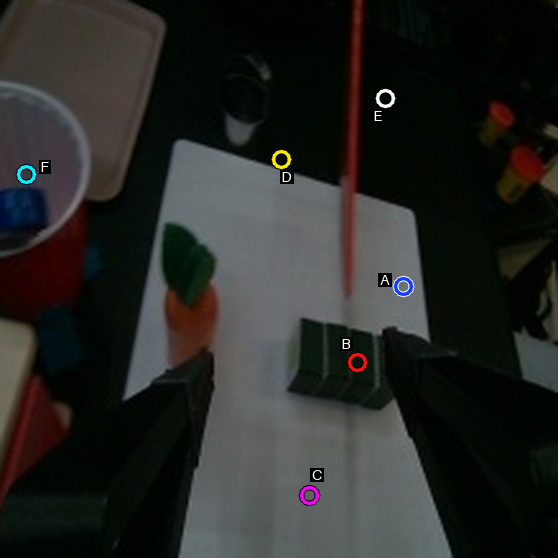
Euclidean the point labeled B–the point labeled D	20.9 cm
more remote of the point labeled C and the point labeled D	the point labeled D
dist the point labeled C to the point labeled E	41.7 cm
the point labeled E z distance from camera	55.4 cm
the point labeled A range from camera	42.7 cm
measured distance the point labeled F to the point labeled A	35.1 cm
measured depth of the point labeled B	33.1 cm
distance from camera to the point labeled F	30.0 cm
